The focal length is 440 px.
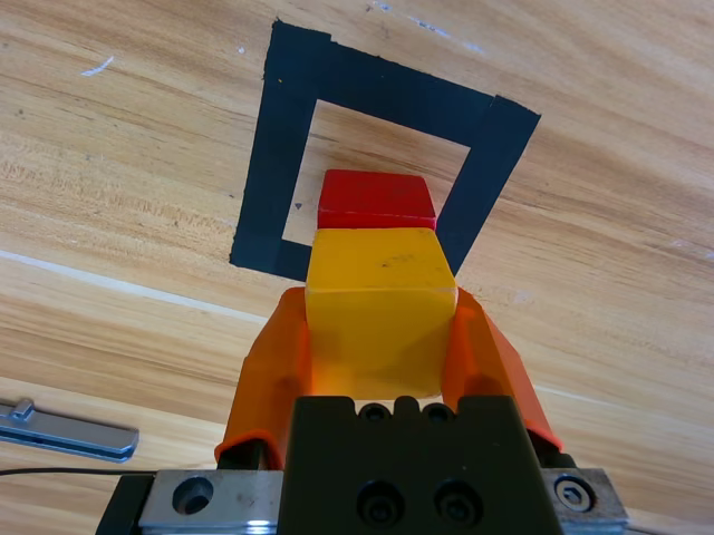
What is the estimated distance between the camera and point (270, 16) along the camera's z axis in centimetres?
14.8

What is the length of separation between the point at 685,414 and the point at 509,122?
215 millimetres

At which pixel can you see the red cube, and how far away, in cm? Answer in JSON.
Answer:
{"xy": [375, 202], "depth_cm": 14.9}

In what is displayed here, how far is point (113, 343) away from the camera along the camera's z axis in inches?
9.17

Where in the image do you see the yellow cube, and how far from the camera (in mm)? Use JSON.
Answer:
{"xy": [379, 291], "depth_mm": 116}

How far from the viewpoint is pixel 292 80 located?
6.26 inches

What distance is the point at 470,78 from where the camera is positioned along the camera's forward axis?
6.20 inches

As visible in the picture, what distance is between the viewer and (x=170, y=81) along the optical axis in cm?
16.0

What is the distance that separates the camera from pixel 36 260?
0.20 metres

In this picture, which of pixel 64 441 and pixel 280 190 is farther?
pixel 64 441

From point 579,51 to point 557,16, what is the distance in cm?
1.5

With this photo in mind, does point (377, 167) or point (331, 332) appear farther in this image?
point (377, 167)

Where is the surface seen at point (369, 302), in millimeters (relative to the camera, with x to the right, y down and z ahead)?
(3, 7, 118)

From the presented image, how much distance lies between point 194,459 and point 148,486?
237 millimetres

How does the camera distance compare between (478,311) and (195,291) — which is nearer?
(478,311)

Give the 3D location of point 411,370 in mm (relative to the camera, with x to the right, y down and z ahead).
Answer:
(16, 28, 131)

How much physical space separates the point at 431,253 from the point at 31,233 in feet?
0.60

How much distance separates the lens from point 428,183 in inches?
7.08

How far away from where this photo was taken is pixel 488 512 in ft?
0.21
